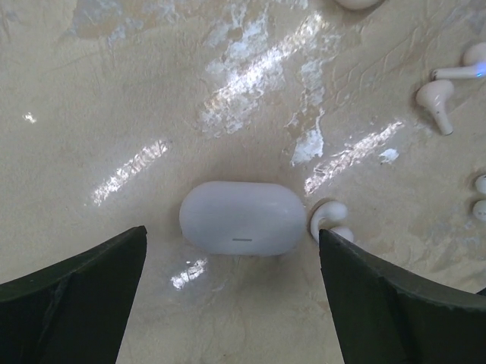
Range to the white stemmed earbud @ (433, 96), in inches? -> 6.0
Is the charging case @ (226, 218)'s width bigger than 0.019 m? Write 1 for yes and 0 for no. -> 1
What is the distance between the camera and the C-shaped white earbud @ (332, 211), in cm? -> 16.7
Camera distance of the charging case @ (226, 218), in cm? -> 15.1
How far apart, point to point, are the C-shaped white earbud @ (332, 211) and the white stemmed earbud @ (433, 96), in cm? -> 8.0
